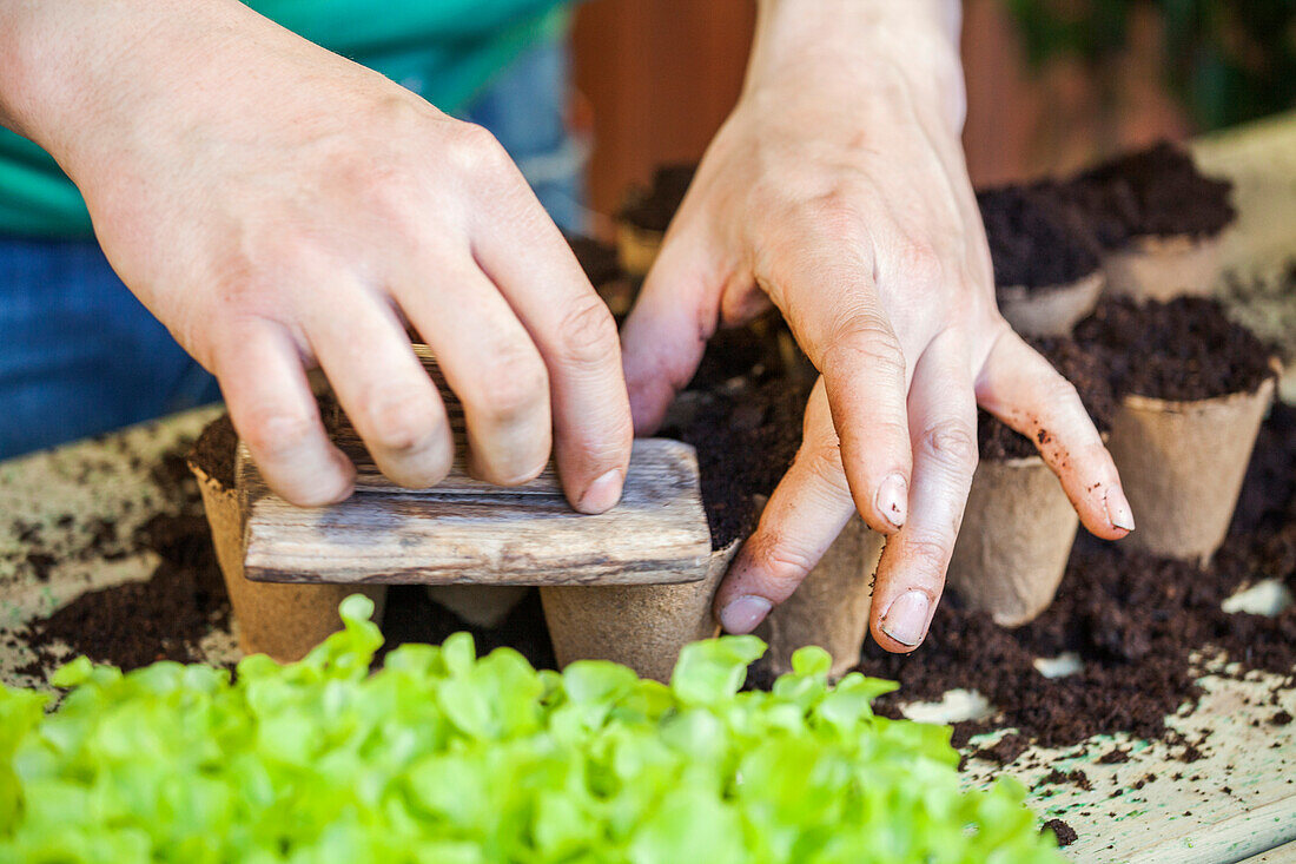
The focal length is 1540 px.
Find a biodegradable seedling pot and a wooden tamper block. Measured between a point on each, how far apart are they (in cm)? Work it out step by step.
Biodegradable seedling pot: pixel (634, 620), depth ~ 44.1 cm
Wooden tamper block: pixel (478, 526), depth ~ 41.4 cm
Gap in the image plane ~ 5.1 cm
Depth gap = 44.1 - 41.4 = 2.7 cm
Straight-line distance = sqrt(gap in the image plane**2 + depth gap**2) = sqrt(5.1**2 + 2.7**2) = 5.8 cm
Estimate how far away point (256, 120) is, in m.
0.388
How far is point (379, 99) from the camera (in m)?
0.395
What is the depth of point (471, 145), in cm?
39.2
